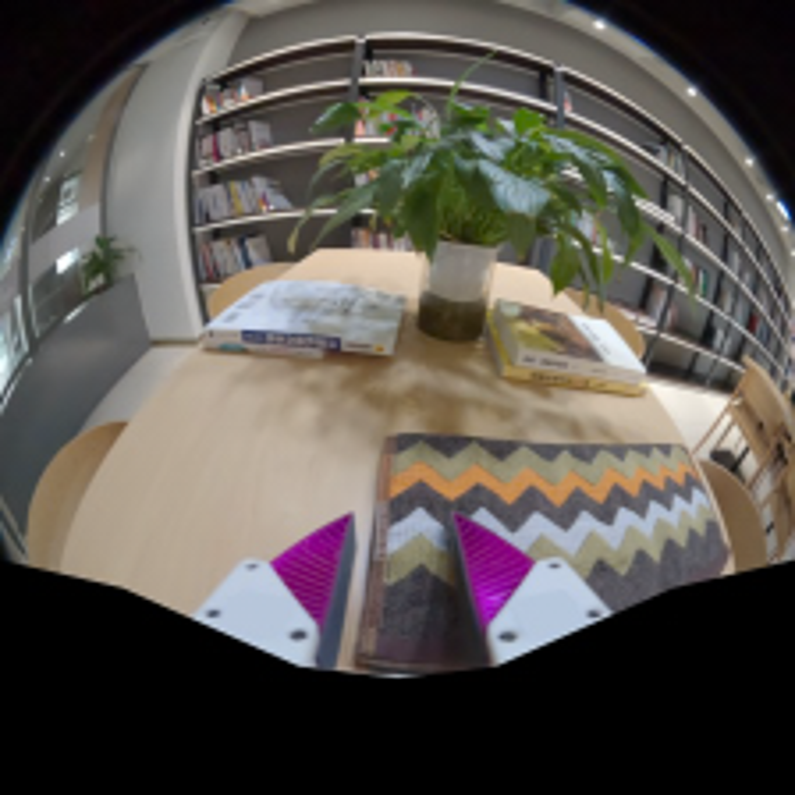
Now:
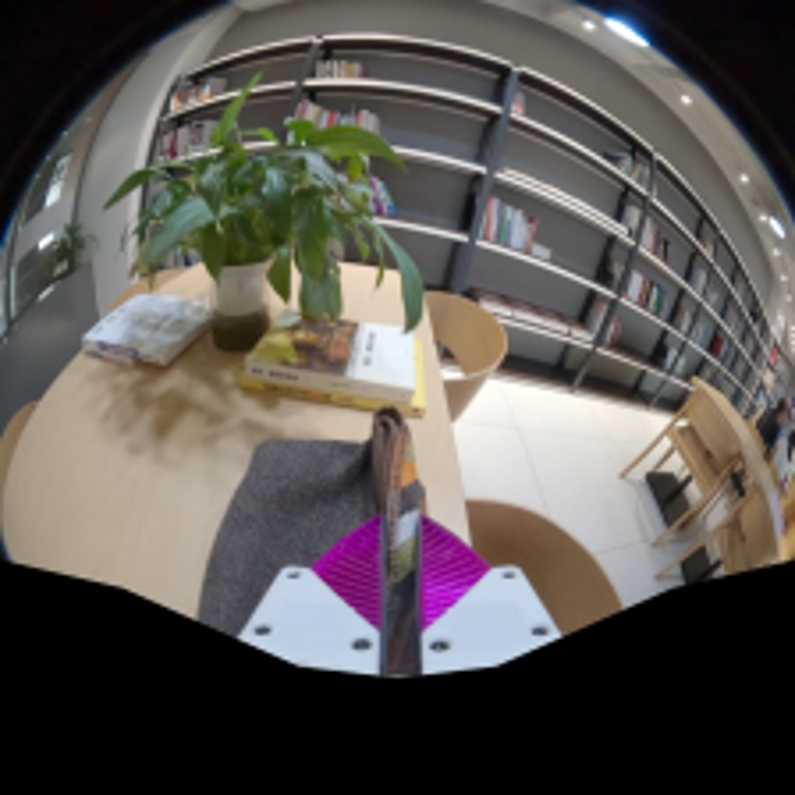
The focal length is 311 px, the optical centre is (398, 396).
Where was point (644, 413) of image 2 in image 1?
[701, 394]
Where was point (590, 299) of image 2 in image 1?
[649, 286]
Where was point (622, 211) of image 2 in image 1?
[666, 200]
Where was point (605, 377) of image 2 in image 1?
[663, 361]
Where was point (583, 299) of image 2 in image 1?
[643, 287]
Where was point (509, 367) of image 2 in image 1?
hidden
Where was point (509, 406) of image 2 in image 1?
hidden
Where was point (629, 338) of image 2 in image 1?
[684, 322]
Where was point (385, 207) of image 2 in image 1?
hidden
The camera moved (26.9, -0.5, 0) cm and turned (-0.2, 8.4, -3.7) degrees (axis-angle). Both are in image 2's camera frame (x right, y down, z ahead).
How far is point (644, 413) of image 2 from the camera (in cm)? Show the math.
Match in image 1: (701, 394)
Lens distortion: too large to triangulate
Depth ≈ 212.3 cm
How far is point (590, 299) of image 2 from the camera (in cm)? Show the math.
Match in image 1: (649, 286)
Lens distortion: too large to triangulate
Depth ≈ 189.2 cm
